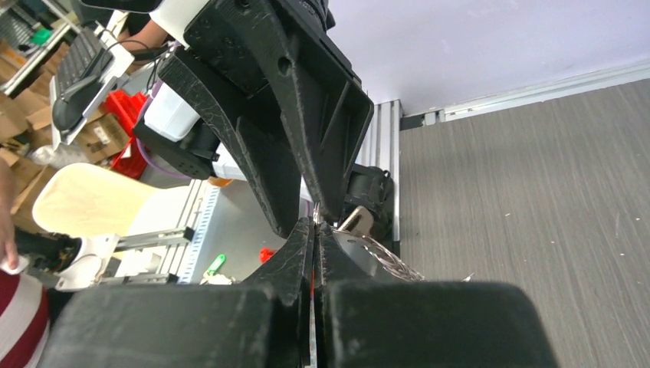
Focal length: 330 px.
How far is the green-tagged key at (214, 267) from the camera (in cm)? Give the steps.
Real size ≈ 5.2 cm
Edge pixels: (209, 275), (223, 254)
Size in pixels = √((223 − 209)² + (275 − 254)²) = 25 px
Depth = focal length × real size / size in pixels = 330 × 5.2 / 25 = 68.6 cm
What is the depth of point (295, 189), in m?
0.20
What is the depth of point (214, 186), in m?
0.87
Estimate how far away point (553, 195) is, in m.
0.49
